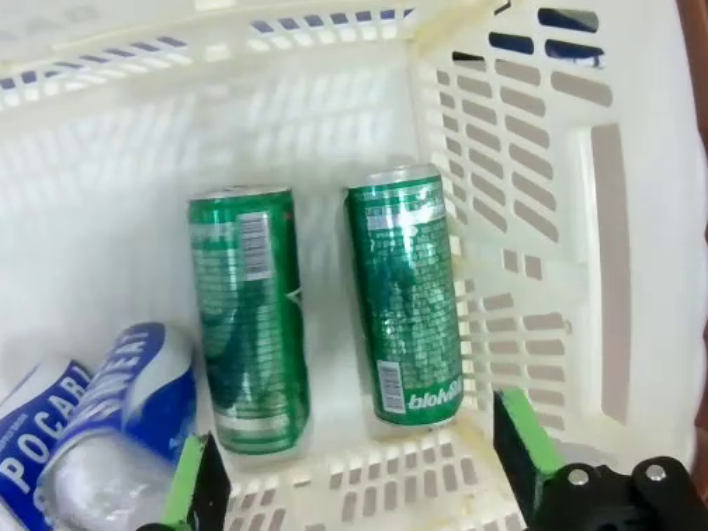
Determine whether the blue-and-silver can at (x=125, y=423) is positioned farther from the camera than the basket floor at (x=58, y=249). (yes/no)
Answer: No
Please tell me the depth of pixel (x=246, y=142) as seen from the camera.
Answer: Looks like 0.260 meters.
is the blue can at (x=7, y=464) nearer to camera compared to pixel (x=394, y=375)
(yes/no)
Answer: Yes
